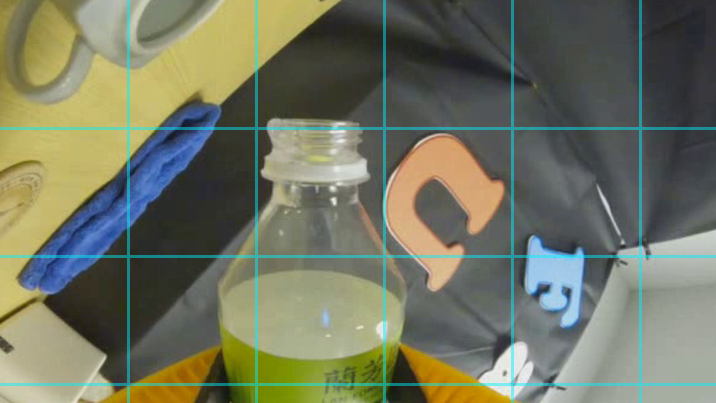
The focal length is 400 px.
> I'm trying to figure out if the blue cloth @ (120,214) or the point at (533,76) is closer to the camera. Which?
blue cloth @ (120,214)
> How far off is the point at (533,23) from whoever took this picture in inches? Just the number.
32.7
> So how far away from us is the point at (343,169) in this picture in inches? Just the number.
4.7
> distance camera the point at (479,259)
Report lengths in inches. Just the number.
38.3
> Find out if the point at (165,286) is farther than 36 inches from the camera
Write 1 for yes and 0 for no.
0
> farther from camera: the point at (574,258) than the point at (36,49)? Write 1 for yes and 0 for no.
1
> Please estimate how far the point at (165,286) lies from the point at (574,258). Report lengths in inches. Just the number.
49.7
